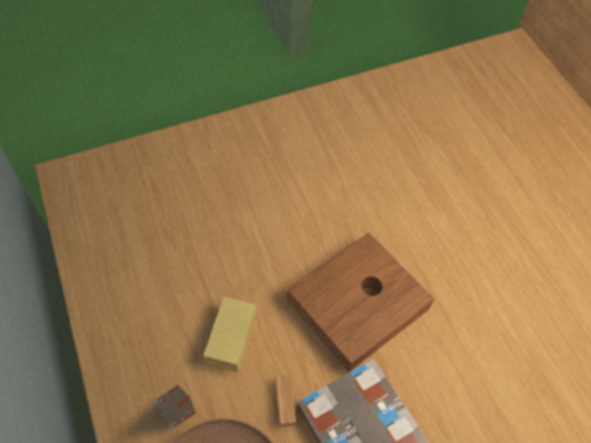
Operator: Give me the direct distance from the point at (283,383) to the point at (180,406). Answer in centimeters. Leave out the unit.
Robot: 16.7
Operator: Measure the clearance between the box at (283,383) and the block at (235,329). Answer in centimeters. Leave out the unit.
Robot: 6.1
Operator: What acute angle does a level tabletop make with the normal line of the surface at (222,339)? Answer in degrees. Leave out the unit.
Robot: 90
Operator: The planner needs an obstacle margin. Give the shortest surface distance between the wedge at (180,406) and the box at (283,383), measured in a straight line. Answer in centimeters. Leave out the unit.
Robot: 12.8
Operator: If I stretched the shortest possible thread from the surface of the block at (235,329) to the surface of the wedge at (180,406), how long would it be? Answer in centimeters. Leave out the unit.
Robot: 5.5
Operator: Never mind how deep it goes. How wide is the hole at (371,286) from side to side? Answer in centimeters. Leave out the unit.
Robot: 3.7
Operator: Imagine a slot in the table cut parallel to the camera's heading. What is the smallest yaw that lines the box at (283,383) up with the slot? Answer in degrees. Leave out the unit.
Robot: 8
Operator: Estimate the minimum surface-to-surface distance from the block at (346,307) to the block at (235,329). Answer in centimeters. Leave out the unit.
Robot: 5.7
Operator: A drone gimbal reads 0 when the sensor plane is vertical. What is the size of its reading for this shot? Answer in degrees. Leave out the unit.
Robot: 58
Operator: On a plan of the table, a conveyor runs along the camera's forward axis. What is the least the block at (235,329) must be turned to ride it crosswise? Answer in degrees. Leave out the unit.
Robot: 76
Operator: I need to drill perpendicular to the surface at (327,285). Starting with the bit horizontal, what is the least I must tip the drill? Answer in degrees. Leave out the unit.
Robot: 90
